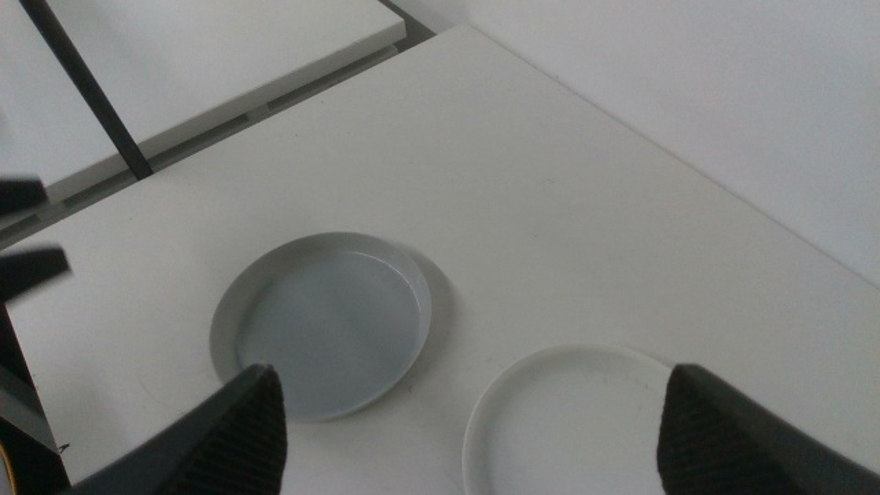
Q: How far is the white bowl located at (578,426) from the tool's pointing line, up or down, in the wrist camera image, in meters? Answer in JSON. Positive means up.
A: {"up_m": -0.207}
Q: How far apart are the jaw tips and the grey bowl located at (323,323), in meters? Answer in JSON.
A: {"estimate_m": 0.423}
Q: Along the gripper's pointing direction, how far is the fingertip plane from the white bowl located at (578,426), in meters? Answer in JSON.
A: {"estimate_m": 0.286}
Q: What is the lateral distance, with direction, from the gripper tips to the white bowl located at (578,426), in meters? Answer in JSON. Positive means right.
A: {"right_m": 0.096}
